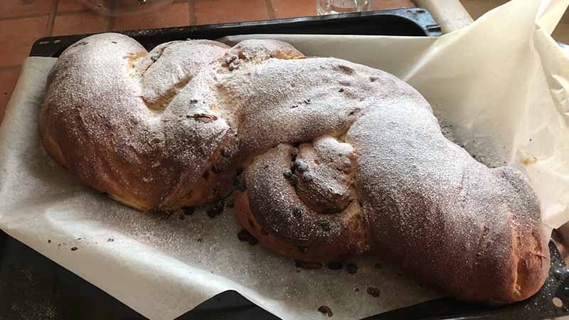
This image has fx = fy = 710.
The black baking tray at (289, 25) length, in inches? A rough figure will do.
16in
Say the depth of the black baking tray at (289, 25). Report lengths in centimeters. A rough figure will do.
70cm
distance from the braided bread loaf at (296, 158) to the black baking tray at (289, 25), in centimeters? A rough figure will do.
21cm
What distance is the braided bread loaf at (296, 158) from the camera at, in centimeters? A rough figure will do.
55cm
